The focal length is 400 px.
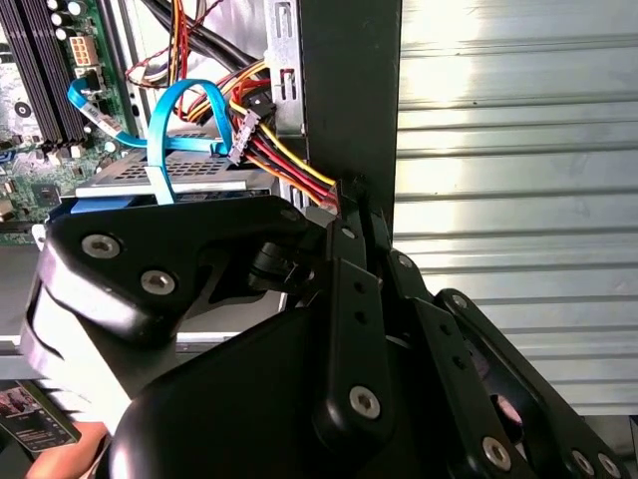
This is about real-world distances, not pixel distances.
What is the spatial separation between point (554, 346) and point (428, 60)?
1.125 ft

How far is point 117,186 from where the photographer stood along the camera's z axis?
0.199 metres

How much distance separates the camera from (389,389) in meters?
0.070

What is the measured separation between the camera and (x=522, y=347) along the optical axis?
1.438 ft

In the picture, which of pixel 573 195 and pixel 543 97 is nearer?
pixel 543 97

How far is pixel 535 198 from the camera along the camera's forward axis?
35.3 cm

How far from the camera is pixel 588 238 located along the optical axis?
371mm

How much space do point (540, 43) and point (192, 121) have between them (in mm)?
263

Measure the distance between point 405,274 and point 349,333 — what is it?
4.9cm

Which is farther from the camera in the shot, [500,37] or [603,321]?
[603,321]

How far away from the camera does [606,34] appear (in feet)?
0.950

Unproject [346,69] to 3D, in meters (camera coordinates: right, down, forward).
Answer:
(0.011, -0.062, 0.145)

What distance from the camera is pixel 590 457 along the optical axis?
81mm

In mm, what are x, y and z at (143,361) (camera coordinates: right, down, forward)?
(-31, 22, 69)

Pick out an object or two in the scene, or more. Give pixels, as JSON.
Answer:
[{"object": "looped blue data cable", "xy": [160, 130]}]

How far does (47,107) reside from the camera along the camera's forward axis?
302mm

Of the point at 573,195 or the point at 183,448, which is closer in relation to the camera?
the point at 183,448

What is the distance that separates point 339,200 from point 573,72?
0.899 feet
